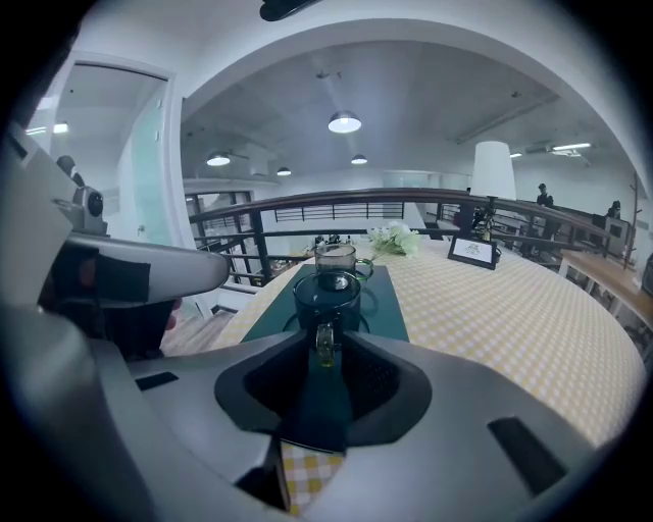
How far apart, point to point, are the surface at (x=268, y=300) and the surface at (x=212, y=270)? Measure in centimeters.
22.5
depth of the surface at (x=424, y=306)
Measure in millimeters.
231
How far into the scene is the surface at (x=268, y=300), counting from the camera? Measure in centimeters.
28.2
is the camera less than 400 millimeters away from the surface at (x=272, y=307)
Yes
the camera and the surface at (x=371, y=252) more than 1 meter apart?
No
